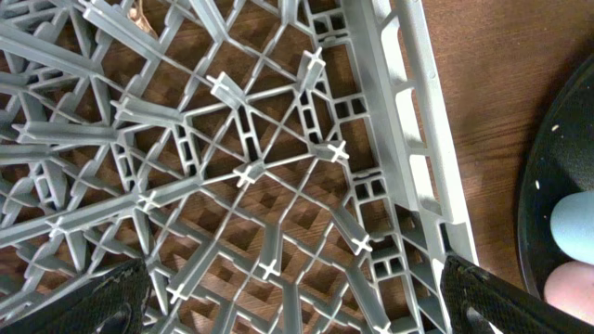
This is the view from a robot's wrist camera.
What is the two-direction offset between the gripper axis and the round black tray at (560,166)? It's 231 millimetres right and 42 millimetres down.
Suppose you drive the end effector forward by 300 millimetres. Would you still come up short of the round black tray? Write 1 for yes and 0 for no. 0
